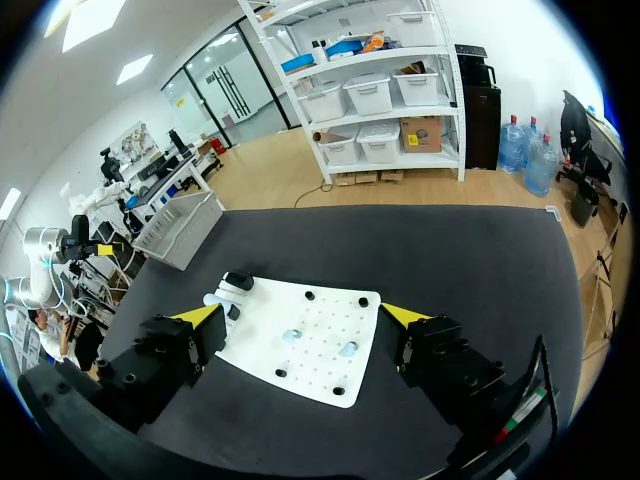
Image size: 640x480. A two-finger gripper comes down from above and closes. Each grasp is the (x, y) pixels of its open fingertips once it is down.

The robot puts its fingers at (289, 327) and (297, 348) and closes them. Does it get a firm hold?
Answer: Yes

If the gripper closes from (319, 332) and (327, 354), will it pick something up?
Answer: No

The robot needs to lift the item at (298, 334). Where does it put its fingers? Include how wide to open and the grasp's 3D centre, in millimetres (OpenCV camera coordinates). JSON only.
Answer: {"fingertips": [[289, 328], [298, 347]], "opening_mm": 33, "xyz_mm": [-19, 141, 262]}

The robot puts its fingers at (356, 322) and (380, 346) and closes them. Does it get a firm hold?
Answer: No

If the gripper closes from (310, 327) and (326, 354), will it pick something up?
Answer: No

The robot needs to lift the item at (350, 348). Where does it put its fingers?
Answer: [[340, 332], [365, 362]]

